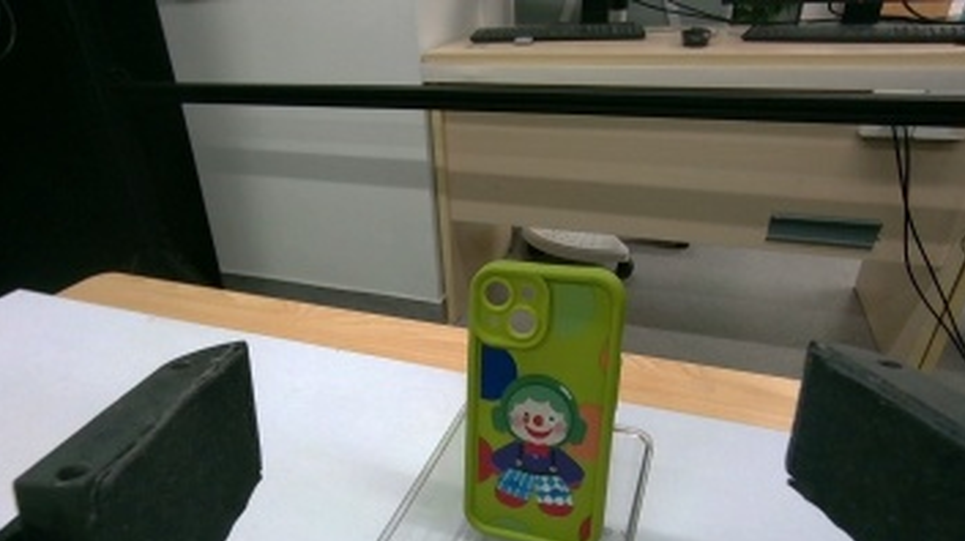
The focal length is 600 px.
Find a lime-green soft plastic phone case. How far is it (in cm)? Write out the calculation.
Location: (548, 307)
Edge pixels: (470, 401), (614, 413)
Span in pixels = sqrt((614 - 470)**2 + (413 - 401)**2) = 144 px
Physical span ~ 7.4 cm
Distance from the camera = focal length * physical span / span in pixels = 600 * 7.4 / 144 = 30.8 cm
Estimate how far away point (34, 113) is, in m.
1.37
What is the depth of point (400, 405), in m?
0.44
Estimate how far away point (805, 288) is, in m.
1.90
